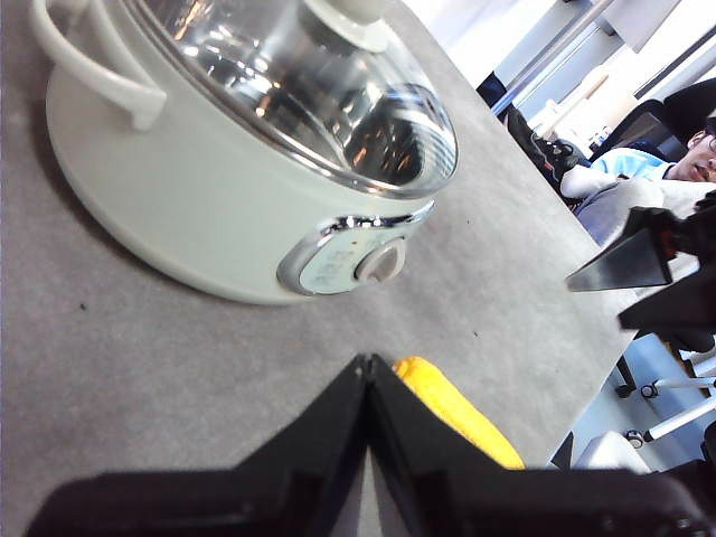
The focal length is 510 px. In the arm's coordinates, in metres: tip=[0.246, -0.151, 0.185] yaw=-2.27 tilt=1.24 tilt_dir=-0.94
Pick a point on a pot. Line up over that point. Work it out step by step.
Pot: at (262, 145)
Going straight down, the gripper lands: below the picture
Offset right in the picture ≈ -0.034 m
Offset up in the picture ≈ 0.135 m
Picture right, in the arm's axes = (cos(yaw), sin(yaw)) = (cos(-2.27), sin(-2.27)) = (-0.644, -0.765)
Picture up, in the arm's axes = (-sin(yaw), cos(yaw)) = (0.765, -0.644)
Move = offset right * picture right + offset up * picture up = -0.034 * (-0.644, -0.765) + 0.135 * (0.765, -0.644) = (0.125, -0.061) m
New position = tip + move = (0.246, -0.151) + (0.125, -0.061) = (0.371, -0.212) m
Distance to move = sqrt(0.125^2 + (-0.061)^2) = 0.139 m
Already lined up (within 0.02 m)? 0.139 >= 0.02, so no
